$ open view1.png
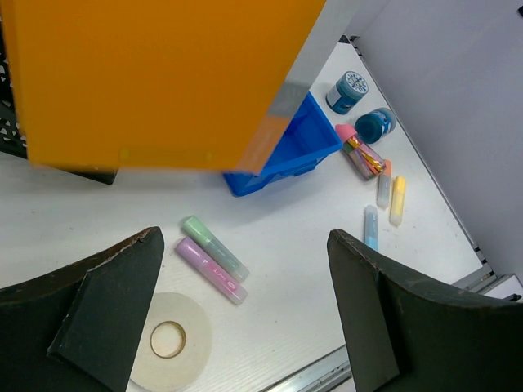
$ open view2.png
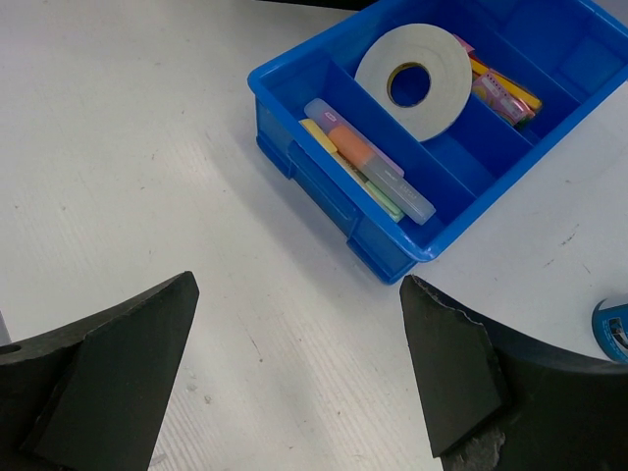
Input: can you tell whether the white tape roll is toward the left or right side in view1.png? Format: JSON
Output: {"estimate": "left"}
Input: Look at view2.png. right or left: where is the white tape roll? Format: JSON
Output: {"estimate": "right"}
